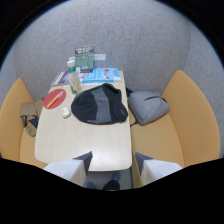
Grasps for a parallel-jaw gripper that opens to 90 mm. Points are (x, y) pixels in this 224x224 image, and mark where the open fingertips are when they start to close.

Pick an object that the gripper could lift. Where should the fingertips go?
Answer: [[59, 116], [68, 106]]

